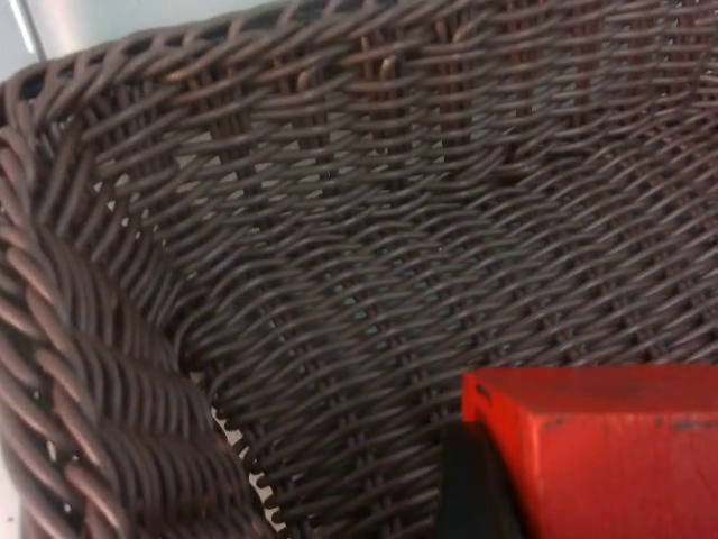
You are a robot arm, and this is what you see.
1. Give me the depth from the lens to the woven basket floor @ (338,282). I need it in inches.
7.5 in
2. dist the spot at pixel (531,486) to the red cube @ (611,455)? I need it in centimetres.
1.0 cm
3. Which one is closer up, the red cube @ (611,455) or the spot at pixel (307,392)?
The red cube @ (611,455)
